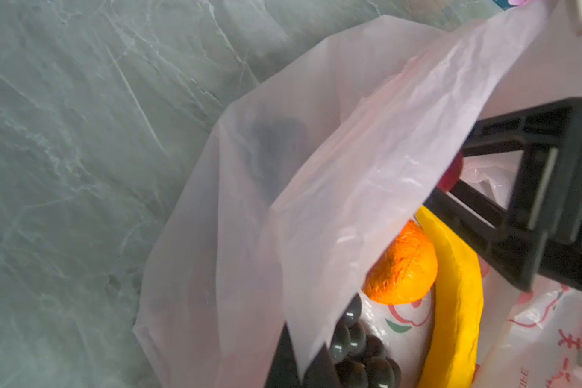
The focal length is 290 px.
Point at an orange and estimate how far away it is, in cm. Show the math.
Pixel: (401, 276)
Opposite edges: (381, 303), (430, 240)
Apparent span = √((430 - 381)² + (303 - 240)²) = 80 px
Actual span ≈ 4.7 cm
Distance from the camera = focal length × actual span / apparent span = 290 × 4.7 / 80 = 17.0 cm
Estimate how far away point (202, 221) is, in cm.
16.7
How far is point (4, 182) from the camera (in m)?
0.134
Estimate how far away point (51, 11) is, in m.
0.158
